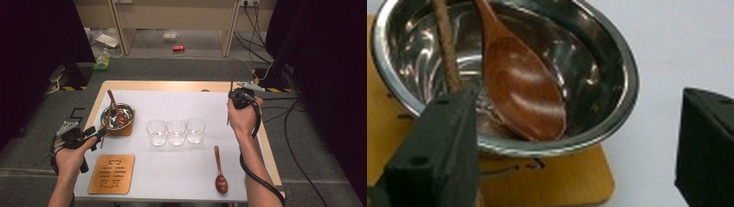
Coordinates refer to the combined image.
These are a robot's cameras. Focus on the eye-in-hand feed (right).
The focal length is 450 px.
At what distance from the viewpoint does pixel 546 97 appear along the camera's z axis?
25.0 centimetres

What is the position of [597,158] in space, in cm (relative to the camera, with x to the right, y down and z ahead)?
(2.7, 3.1, 25.3)

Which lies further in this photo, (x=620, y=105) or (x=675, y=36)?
(x=675, y=36)

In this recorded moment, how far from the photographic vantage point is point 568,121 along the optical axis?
0.253m

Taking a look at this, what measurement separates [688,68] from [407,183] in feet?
0.992

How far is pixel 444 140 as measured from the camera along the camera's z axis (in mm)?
78

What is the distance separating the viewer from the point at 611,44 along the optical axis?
0.256 metres

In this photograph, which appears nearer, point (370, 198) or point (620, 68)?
point (370, 198)

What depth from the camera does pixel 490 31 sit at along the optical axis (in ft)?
0.815

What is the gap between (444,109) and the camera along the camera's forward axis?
0.092 m

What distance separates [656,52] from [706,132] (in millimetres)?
263

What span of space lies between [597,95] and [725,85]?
14.0 cm

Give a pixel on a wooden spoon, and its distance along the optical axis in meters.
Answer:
(503,56), 0.248 meters

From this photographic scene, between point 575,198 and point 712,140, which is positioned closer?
point 712,140

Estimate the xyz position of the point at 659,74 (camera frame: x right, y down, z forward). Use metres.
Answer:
(0.079, -0.021, 0.326)

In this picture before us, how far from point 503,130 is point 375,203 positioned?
0.583 feet

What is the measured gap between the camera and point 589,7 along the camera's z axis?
269 millimetres

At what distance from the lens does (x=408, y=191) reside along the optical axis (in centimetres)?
6.9
